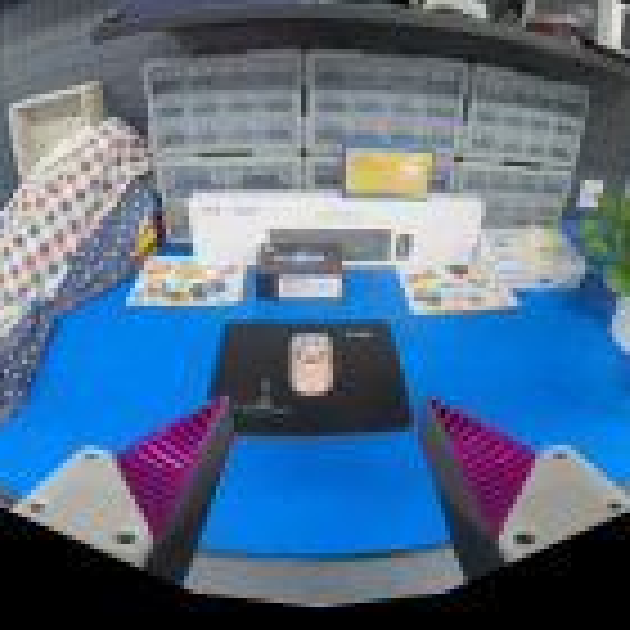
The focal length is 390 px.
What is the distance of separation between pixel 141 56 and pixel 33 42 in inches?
13.36

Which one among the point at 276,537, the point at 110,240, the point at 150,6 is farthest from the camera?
the point at 110,240

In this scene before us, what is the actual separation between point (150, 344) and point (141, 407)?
126 millimetres

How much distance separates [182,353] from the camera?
574 millimetres

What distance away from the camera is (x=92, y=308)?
0.64m

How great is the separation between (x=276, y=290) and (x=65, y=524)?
0.60 m

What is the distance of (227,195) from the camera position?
64.9 cm

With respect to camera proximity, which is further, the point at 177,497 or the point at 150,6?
the point at 150,6

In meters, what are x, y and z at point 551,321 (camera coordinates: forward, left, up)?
(0.618, -0.422, -0.028)

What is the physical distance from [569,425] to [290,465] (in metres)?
0.38

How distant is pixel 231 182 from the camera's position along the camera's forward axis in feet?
2.29

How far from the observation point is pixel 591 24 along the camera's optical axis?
1.215 feet

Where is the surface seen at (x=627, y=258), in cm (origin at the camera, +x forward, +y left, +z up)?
(49.4, -51.9, 6.8)

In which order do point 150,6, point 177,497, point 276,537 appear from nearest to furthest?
point 177,497
point 276,537
point 150,6

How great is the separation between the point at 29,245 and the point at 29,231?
0.078ft

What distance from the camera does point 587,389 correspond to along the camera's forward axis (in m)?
0.49

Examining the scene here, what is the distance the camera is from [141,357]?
1.846 ft

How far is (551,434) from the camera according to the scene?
1.464 feet

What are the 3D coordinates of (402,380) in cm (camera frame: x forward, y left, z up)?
(53.7, -12.1, -9.3)

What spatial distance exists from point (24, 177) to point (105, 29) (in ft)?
1.92

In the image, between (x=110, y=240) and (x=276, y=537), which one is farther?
(x=110, y=240)

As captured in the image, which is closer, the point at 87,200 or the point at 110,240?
the point at 87,200

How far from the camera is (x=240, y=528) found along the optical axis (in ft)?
1.23
